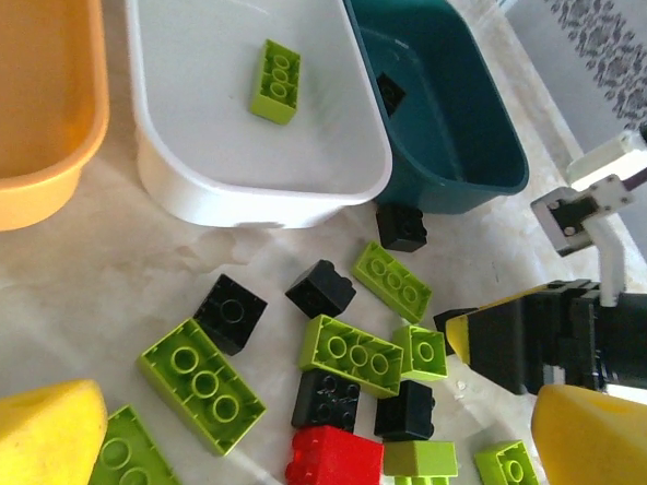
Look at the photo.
farther object (the teal tray seen at column 454, row 114 | the spot at pixel column 526, row 368) = The teal tray seen at column 454, row 114
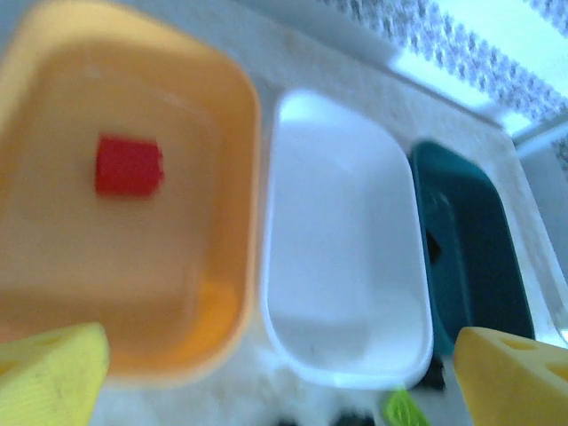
farther object (the spot at pixel column 295, row 50 | the orange-yellow tray seen at column 247, row 223) = The spot at pixel column 295, row 50
